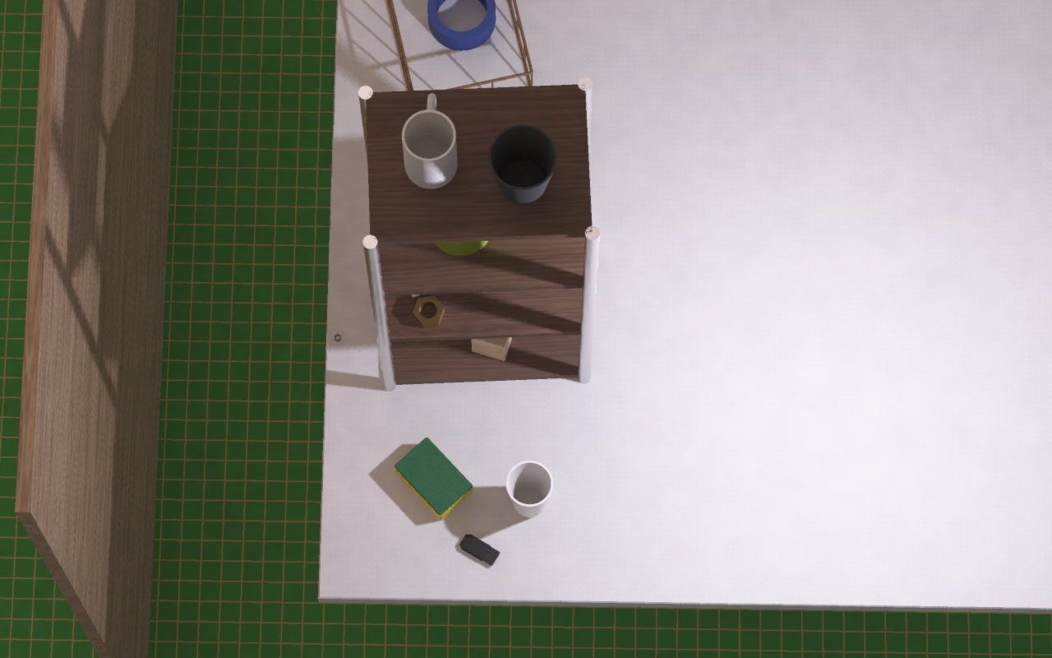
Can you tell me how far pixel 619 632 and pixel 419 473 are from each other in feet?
3.354

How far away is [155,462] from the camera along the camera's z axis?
20.402 ft

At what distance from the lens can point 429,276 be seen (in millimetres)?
4876

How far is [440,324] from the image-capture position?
5091 mm

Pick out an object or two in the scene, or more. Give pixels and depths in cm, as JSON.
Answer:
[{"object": "cup", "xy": [523, 162], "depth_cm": 467.9}]

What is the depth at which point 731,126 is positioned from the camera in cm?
542.6

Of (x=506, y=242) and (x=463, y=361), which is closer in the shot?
(x=506, y=242)

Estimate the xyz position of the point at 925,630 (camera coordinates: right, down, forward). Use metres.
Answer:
(0.670, 0.506, 6.167)

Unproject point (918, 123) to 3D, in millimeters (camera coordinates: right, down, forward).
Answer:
(580, -303, 5427)

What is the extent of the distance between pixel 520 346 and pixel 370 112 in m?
0.711

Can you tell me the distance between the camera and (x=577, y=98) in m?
4.707

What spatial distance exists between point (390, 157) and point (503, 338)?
24.48 inches

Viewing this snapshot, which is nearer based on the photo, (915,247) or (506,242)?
(506,242)

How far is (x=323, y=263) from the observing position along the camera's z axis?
6.346 metres

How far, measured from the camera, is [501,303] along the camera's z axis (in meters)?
5.100

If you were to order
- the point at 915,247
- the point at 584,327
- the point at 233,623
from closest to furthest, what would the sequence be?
the point at 584,327
the point at 915,247
the point at 233,623

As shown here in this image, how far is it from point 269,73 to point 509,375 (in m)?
1.320

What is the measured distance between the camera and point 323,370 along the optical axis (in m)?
6.292
